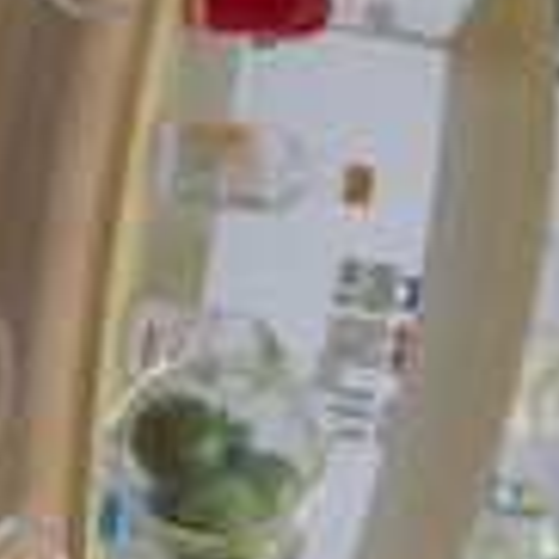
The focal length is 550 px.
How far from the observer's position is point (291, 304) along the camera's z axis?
6.756 feet

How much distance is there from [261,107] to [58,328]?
5.562 ft

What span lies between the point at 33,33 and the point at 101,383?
12.05 inches

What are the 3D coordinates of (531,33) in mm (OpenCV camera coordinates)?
(114, -111, 202)

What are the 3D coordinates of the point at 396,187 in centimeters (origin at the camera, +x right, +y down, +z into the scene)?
(45.2, -35.8, 202.0)

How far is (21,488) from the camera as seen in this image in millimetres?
451

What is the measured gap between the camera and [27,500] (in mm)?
467

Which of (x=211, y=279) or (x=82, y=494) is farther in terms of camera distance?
(x=211, y=279)

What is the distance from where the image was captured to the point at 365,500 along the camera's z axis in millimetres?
2083

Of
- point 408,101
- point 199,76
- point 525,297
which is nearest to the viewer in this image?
point 525,297

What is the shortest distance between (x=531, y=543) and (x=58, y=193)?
17.97 inches

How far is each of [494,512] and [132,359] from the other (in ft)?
0.631

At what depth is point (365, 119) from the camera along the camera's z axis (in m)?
2.013

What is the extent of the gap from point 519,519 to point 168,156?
0.241 metres

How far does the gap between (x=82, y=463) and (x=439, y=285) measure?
0.776 ft

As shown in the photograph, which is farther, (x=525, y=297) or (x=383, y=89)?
(x=383, y=89)

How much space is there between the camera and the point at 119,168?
20.6 centimetres

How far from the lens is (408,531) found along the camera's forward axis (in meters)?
0.273

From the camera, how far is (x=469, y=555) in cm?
22.6

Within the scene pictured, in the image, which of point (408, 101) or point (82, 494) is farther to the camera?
point (408, 101)

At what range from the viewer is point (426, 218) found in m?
2.019

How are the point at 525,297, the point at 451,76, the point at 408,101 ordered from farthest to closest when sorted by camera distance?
the point at 408,101 > the point at 451,76 > the point at 525,297

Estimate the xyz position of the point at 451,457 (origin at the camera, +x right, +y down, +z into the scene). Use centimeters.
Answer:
(8.3, 8.3, 23.6)
